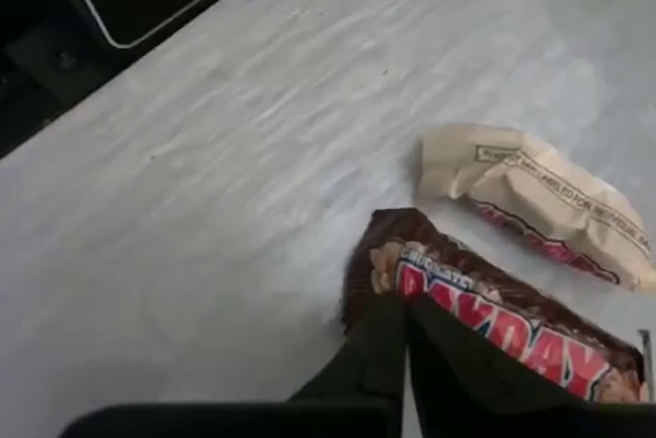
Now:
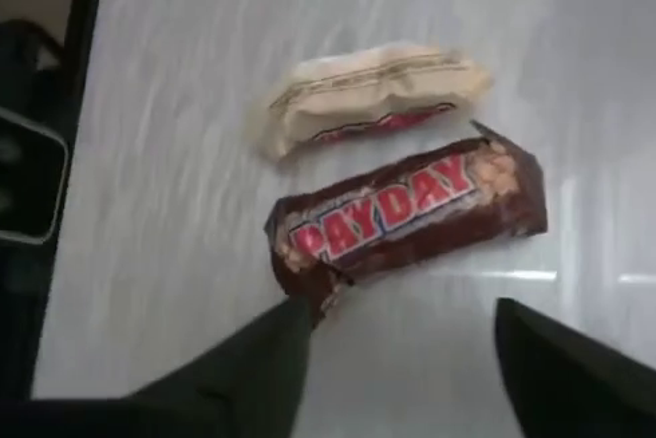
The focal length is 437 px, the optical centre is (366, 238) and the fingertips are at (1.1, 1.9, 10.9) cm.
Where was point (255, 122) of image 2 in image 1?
[446, 142]
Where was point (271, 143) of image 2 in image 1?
[440, 174]
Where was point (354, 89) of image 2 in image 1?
[557, 197]
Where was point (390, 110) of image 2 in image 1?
[565, 239]
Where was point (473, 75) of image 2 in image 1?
[648, 269]
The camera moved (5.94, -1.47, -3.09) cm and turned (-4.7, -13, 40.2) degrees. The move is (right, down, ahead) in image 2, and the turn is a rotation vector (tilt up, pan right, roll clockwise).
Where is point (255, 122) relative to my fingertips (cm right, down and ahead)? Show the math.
Match in image 1: (446, 142)
Lens distortion: small
Corrected for the turn = (446, 142) rotated by (4.7, 13, -40.2) degrees = (447, 34)
Parallax in x = 447 − 255 = 192 px
Pixels from centre = 447 − 366 = 81 px
Depth = (focal length × move right − pixels from centre × move ahead) / parallax = (437 × 5.94 − 81 × (-3.09)) / 192 = (2595.78 − (-250.29)) / 192 = 2846.07 / 192 = 14.8 cm
Right of the camera = (x − centre x) × depth / focal length = (255 − 366) × 14.8 / 437 = -3.8 cm
Down from the camera = (y − centre y) × depth / focal length = (122 − 238) × 14.8 / 437 = -3.9 cm
From the fingertips = (right, down, depth) − fingertips = (-3.8, -3.9, 14.8) − (1.1, 1.9, 10.9) = (-4.9, -5.8, 3.9) cm
Between the fingers? no
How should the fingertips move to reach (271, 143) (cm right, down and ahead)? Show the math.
Match in image 1: (440, 174)
Lens distortion: small
Corrected for the turn = (440, 174) rotated by (4.7, 13, -40.2) degrees = (464, 65)
Parallax in x = 464 − 271 = 193 px
Pixels from centre = 464 − 366 = 98 px
Depth = (focal length × move right − pixels from centre × move ahead) / parallax = (437 × 5.94 − 98 × (-3.09)) / 193 = (2595.78 − (-302.82)) / 193 = 2898.6 / 193 = 15.0 cm
Right of the camera = (x − centre x) × depth / focal length = (271 − 366) × 15.0 / 437 = -3.3 cm
Down from the camera = (y − centre y) × depth / focal length = (143 − 238) × 15.0 / 437 = -3.3 cm
From the fingertips = (right, down, depth) − fingertips = (-3.3, -3.3, 15.0) − (1.1, 1.9, 10.9) = (-4.4, -5.2, 4.1) cm
Between the fingers? no
